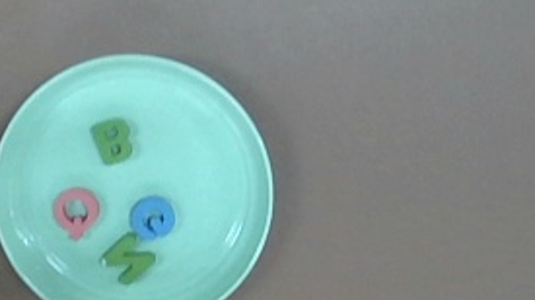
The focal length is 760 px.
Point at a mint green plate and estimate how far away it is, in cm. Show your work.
Position in the image: (176, 141)
Edges: (33, 94), (230, 291)
Apparent span = √((230 - 33)² + (291 - 94)²) = 279 px
True span ≈ 19.8 cm
Distance from the camera = focal length · true span / apparent span = 760 · 19.8 / 279 = 53.9 cm
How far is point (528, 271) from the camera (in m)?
0.57
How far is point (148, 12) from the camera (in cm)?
52.7
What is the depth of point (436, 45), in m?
0.53
